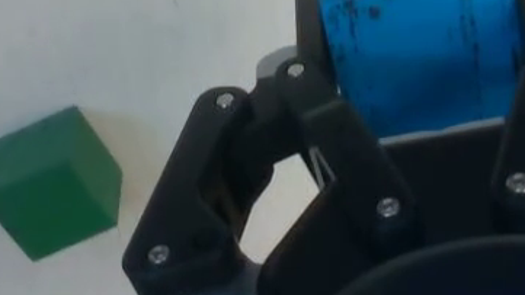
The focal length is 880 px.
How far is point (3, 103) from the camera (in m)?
0.461
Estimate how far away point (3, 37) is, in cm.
44.1
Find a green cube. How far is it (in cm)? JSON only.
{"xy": [51, 183], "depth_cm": 43.2}
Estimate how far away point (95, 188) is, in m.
0.446
